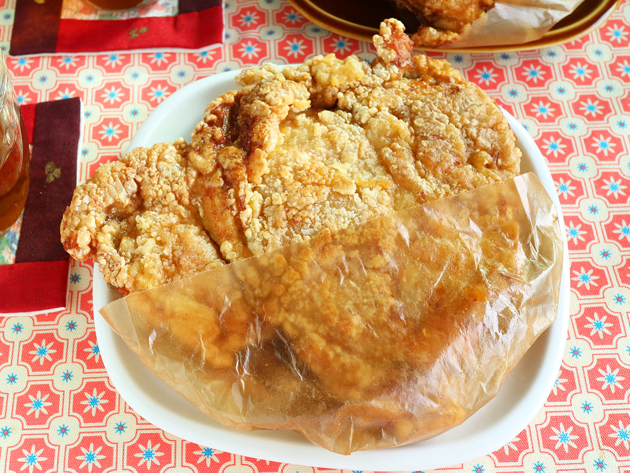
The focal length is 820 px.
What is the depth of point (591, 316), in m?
0.405
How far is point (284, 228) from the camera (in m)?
0.355
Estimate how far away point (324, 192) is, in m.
0.360
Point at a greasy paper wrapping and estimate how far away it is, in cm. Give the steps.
Pixel: (363, 320)
Endpoints: (155, 371), (560, 273)
Span in the image = sqrt((560 - 155)^2 + (371 - 273)^2) = 417 px
Physical span: about 17.5 cm
Distance from the camera = focal length * physical span / span in the image = 820 * 17.5 / 417 = 34.4 cm
